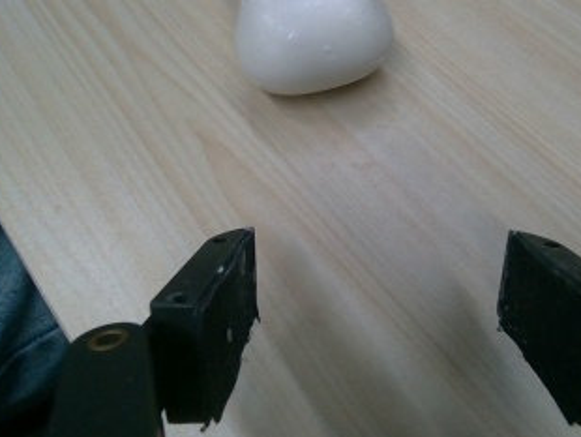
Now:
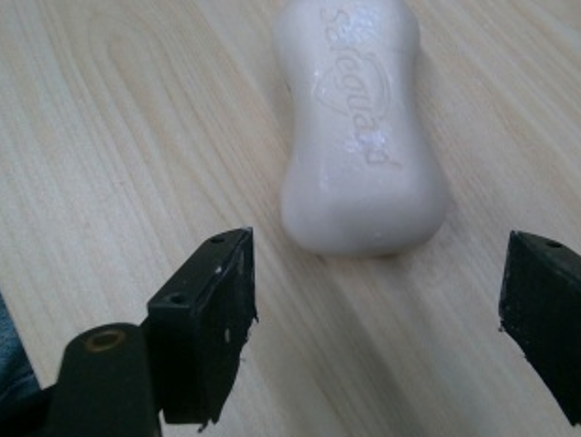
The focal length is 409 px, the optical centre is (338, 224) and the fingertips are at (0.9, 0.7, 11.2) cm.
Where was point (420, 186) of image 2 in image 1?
[364, 11]
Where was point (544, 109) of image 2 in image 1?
out of view
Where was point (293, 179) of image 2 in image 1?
[242, 22]
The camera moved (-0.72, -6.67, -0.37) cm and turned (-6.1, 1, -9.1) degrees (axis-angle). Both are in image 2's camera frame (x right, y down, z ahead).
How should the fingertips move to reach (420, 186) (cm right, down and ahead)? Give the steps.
Match in image 1: (364, 11)
Lens distortion: small
With the camera's turn undone = (364, 11) rotated by (6.1, -1, 9.1) degrees = (397, -40)
Disparity in y = -40 - 186 = -226 px
Pixels from centre = -40 - 224 = -264 px
Depth = (focal length · move down - pixels from centre · move ahead) / disparity = (409 · (-6.67) - (-264) · (-0.37)) / (-226) = (-2728.03 - 97.68) / (-226) = -2825.71 / (-226) = 12.5 cm
Right of the camera = (x - centre x) · depth / focal length = (420 - 338) · 12.5 / 409 = 2.5 cm
Down from the camera = (y - centre y) · depth / focal length = (186 - 224) · 12.5 / 409 = -1.2 cm
Offset = (right, down, depth) - fingertips = (2.5, -1.2, 12.5) - (0.9, 0.7, 11.2) = (1.6, -1.9, 1.3) cm
Would closing now pinch that exact spot? no
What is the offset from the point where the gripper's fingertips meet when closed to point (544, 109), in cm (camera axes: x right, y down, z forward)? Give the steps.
Match in image 1: out of view, so can't triangulate
Estimated depth ≈ 15.9 cm
Right of the camera = (x - centre x) · depth / focal length = (544 - 338) · 15.9 / 409 = 8.0 cm
Down from the camera = (y - centre y) · depth / focal length = (109 - 224) · 15.9 / 409 = -4.5 cm
Offset = (right, down, depth) - fingertips = (8.0, -4.5, 15.9) - (0.9, 0.7, 11.2) = (7.1, -5.2, 4.7) cm
Would closing now pinch that exact spot? no
